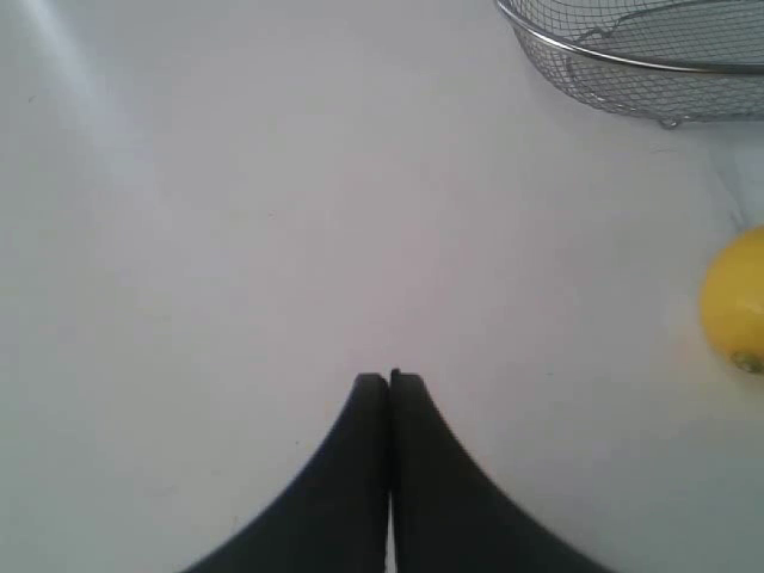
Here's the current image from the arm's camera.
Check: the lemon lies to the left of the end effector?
no

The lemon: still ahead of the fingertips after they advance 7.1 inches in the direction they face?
no

